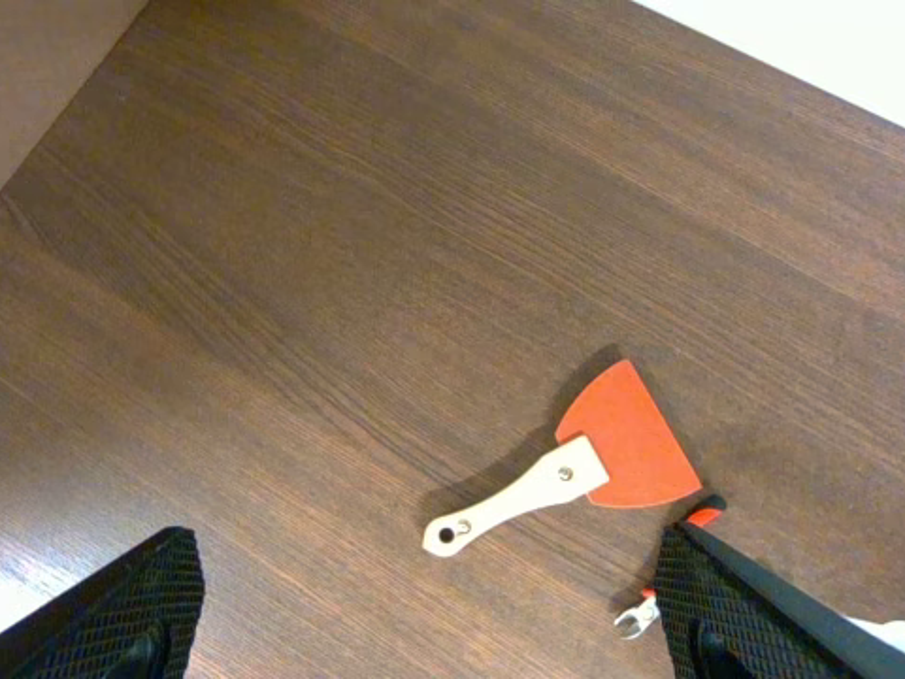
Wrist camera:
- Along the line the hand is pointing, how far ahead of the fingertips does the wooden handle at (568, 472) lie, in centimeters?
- Around 26.1 cm forward.
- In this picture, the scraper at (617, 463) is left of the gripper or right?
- That's right.
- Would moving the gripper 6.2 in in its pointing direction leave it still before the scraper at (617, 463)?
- Yes.
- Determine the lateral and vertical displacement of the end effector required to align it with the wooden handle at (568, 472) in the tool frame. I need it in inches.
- It's 3.5 in to the right and 7.4 in down.
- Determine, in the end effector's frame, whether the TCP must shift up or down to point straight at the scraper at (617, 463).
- To aim directly at the scraper at (617, 463), the end effector must shift, in its own frame, down.
